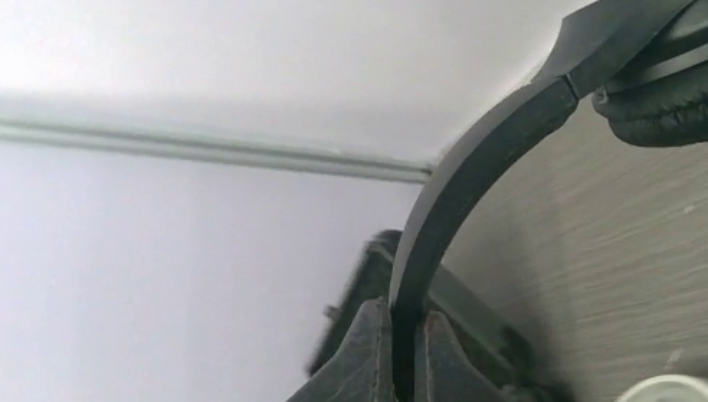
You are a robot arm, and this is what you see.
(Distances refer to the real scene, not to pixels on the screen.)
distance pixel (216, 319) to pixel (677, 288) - 0.612 metres
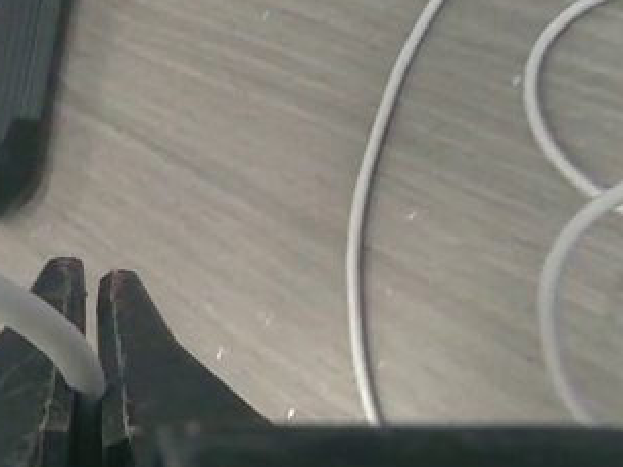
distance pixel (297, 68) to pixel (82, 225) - 0.113 metres
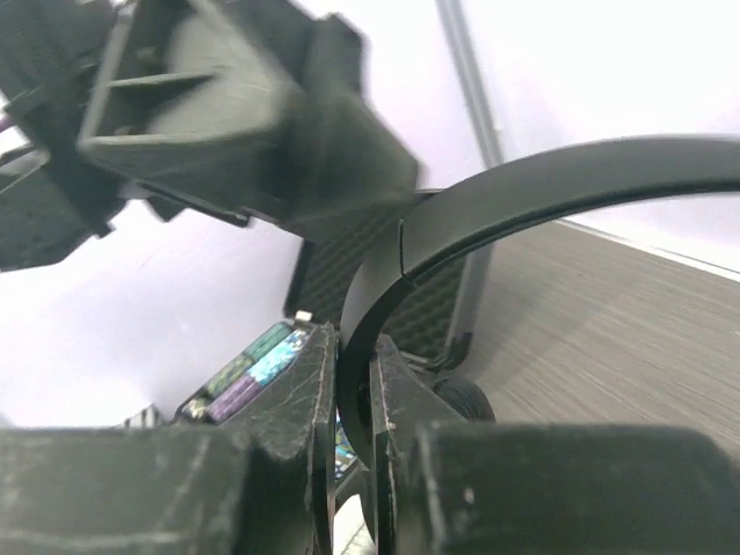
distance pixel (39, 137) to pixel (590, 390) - 0.515 metres
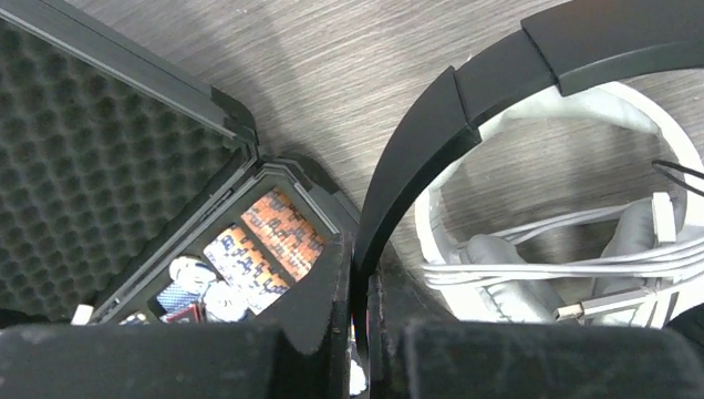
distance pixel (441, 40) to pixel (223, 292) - 0.264 metres
